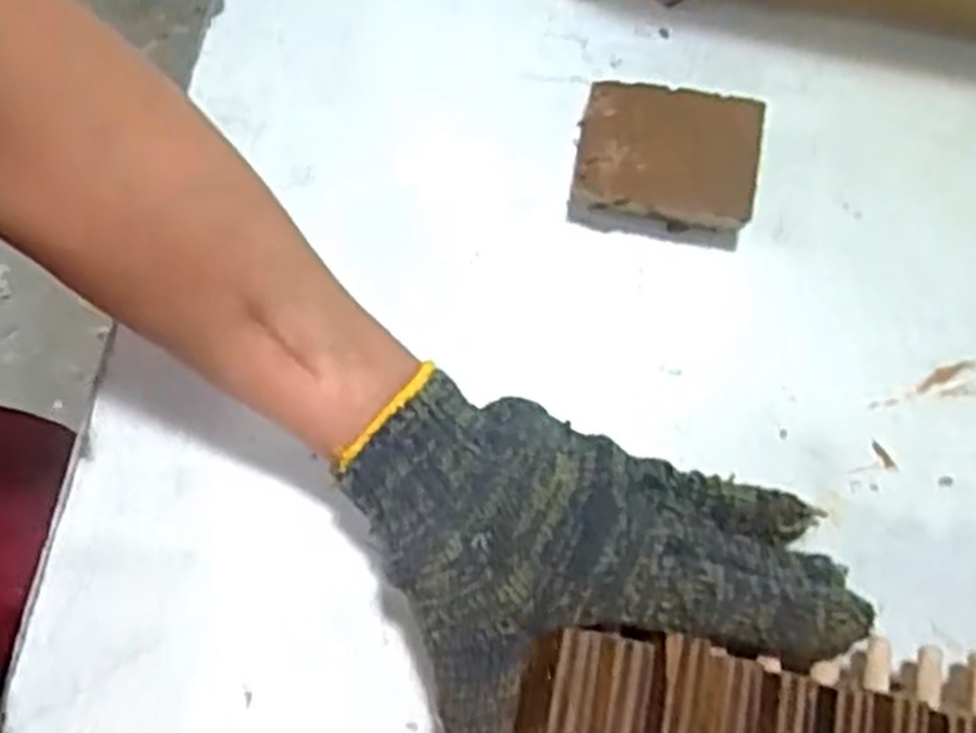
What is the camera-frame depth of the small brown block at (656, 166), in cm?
40.0
